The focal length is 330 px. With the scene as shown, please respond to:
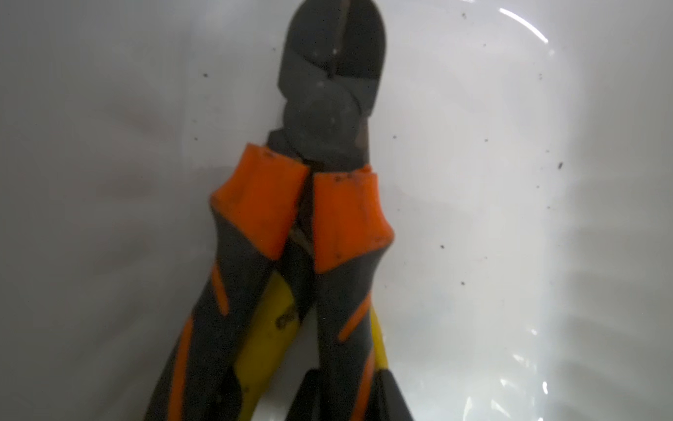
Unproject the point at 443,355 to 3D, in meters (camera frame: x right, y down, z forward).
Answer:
(0.038, 0.048, 0.118)

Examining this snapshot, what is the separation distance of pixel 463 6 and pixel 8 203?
0.15 metres

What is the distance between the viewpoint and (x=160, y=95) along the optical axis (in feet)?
0.32

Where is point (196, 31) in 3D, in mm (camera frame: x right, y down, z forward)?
(-40, -49, 96)

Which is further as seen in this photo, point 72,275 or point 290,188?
point 72,275

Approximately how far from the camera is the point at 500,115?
113mm

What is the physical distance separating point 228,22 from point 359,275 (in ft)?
0.26

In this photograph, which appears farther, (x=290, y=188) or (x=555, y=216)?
(x=555, y=216)

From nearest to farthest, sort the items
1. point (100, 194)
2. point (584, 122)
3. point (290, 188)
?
point (290, 188), point (100, 194), point (584, 122)

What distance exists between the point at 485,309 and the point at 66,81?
14.6cm

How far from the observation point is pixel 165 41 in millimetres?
95

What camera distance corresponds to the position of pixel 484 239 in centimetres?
11.6

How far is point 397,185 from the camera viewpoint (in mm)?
110

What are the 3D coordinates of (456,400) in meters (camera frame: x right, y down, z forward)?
(0.044, 0.064, 0.120)

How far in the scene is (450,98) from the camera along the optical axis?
0.359ft

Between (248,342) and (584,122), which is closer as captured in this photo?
(248,342)

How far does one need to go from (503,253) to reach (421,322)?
0.04 m

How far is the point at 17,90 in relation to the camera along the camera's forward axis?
0.294 feet

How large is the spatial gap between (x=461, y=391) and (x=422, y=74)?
10.6 cm

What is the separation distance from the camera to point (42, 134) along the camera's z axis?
3.61 inches

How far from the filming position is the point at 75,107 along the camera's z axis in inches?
3.64

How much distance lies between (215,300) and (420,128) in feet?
0.26

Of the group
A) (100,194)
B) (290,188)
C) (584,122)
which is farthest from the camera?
(584,122)
